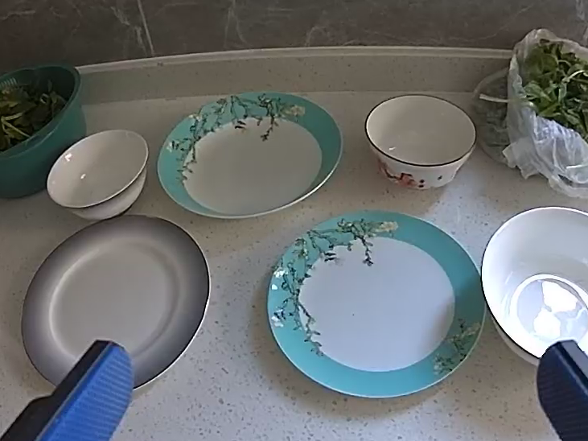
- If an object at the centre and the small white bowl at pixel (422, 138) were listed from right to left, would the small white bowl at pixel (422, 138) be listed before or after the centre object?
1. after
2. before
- 2
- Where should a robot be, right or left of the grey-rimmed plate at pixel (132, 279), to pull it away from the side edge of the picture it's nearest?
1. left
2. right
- 2
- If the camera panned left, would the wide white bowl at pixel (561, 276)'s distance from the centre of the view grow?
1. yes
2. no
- 1
